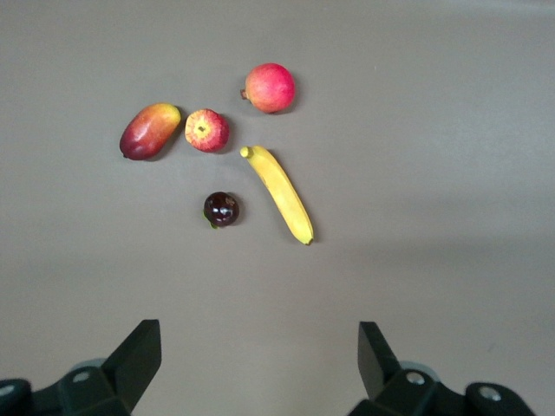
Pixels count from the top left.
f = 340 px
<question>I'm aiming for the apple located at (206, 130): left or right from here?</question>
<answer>Left!</answer>
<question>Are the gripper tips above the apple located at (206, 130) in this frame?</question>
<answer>No.</answer>
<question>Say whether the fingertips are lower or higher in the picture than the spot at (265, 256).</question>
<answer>The fingertips are lower in the picture.</answer>
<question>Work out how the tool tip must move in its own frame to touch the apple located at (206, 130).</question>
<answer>The gripper should go 10.7 cm left, 15.9 cm up and 38.6 cm forward.</answer>
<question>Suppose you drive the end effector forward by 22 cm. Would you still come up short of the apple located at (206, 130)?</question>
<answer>Yes</answer>
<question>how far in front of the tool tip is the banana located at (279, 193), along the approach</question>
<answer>Something like 39.1 cm.</answer>
